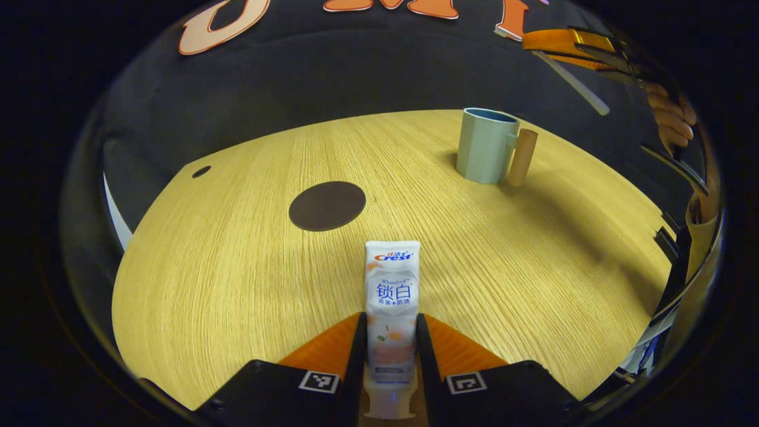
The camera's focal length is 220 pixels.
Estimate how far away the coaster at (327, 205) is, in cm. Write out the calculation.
Physical size ~ 10.1 cm
Edge pixels: (288, 215), (365, 198)
Size in pixels = sqrt((365 - 288)**2 + (215 - 198)**2) = 79 px
Distance = focal length * physical size / size in pixels = 220 * 10.1 / 79 = 28.1 cm
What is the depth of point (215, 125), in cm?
40.4
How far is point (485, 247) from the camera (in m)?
0.213
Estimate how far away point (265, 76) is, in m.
0.367
